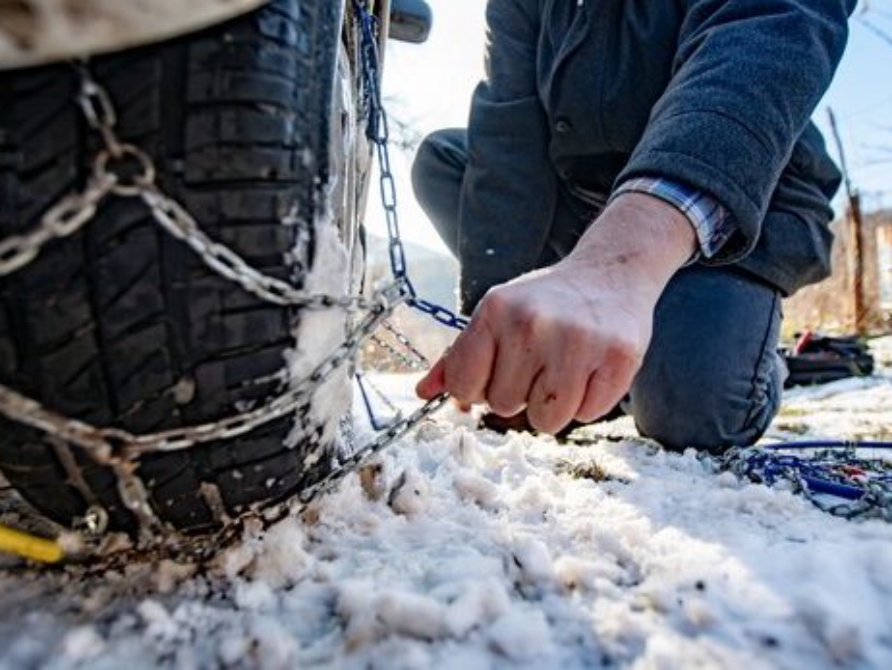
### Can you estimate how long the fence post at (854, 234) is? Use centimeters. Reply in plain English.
The longest measurement of the fence post at (854, 234) is around 130.2 cm.

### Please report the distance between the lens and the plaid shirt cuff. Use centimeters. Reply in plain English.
From the viewpoint of this photo, the plaid shirt cuff is 65.6 cm away.

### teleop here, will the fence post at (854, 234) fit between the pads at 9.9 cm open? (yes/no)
yes

